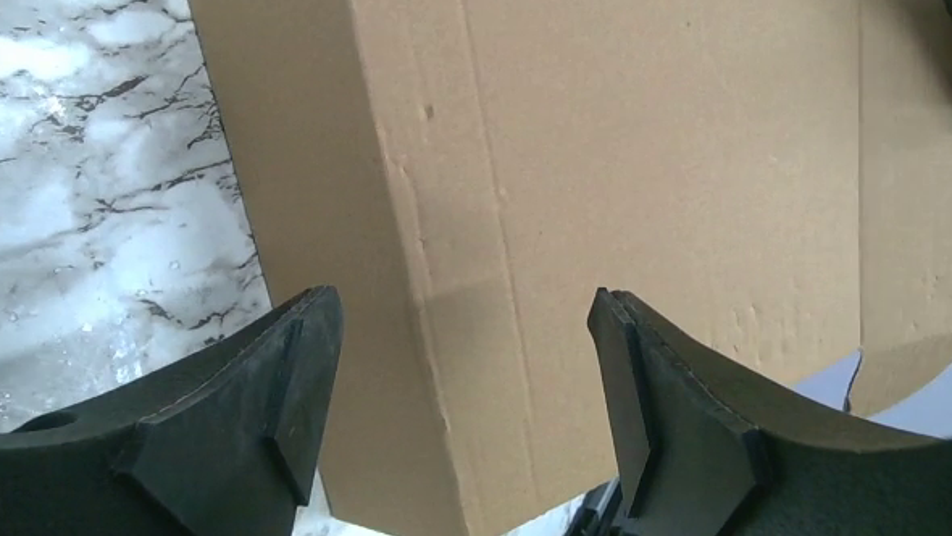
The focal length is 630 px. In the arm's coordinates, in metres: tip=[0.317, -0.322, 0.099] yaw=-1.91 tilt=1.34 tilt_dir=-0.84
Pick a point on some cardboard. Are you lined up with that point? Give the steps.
Cardboard: pixel (528, 70)
Where the gripper would land if lowered straight down: (218, 307)
Offset right in the image ≈ 0.019 m
Offset up in the image ≈ 0.063 m
Image right, in the arm's axes = (cos(yaw), sin(yaw)) = (cos(-1.91), sin(-1.91)) = (-0.333, -0.943)
Image up, in the arm's axes = (-sin(yaw), cos(yaw)) = (0.943, -0.333)
Move = offset right · image right + offset up · image up = 0.019 · (-0.333, -0.943) + 0.063 · (0.943, -0.333) = (0.053, -0.039) m
Goal = tip + move = (0.317, -0.322) + (0.053, -0.039) = (0.370, -0.361) m
Length of the move = √(0.053² + (-0.039)²) = 0.066 m
Lined up (within 0.02 m)? 0.066 ≥ 0.02, so no
